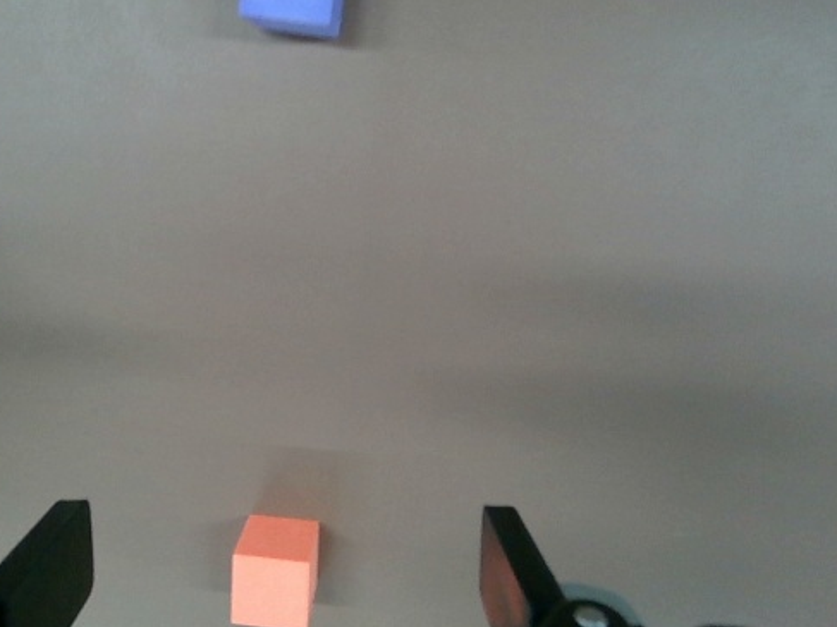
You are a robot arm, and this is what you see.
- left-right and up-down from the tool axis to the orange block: left: 3.3 centimeters, then down: 20.6 centimeters
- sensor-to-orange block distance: 51.1 centimeters
